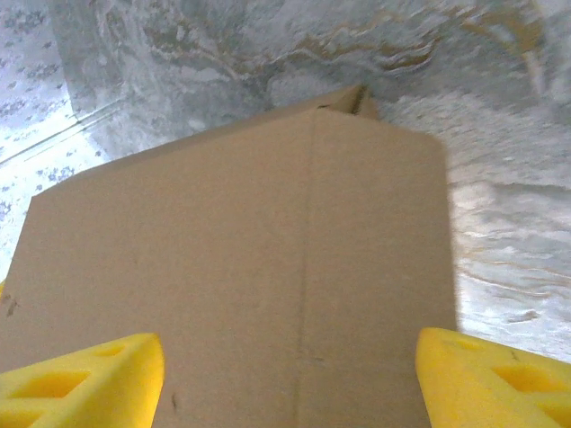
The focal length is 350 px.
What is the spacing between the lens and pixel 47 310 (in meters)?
0.226

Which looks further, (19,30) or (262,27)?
(19,30)

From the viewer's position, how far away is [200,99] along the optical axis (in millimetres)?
327

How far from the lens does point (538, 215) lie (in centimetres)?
17.0

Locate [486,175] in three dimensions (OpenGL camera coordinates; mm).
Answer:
(101, 19, -176)

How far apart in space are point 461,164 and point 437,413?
135 millimetres

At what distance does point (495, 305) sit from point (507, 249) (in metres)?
0.053

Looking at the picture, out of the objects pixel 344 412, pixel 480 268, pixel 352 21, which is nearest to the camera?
pixel 344 412

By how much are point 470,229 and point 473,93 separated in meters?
0.083

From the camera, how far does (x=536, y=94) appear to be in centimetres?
13.9

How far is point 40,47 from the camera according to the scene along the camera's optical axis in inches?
19.54

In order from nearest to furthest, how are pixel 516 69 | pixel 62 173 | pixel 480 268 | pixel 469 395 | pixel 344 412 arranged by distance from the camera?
1. pixel 469 395
2. pixel 344 412
3. pixel 516 69
4. pixel 480 268
5. pixel 62 173

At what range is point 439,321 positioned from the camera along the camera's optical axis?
9.8 cm

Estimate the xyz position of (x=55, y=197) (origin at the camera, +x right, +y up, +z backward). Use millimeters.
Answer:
(-177, 13, -269)

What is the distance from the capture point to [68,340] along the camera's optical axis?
0.201 meters

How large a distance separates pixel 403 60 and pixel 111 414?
0.581 ft

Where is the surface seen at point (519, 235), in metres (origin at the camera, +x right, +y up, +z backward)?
(0.124, -0.011, -0.184)

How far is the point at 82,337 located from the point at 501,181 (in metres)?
0.236

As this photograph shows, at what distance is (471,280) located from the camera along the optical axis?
228 millimetres

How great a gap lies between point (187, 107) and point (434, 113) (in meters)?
0.256

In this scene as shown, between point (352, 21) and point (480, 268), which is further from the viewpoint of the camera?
point (480, 268)

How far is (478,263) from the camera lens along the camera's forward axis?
0.215 m

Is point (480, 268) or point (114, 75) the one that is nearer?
point (480, 268)
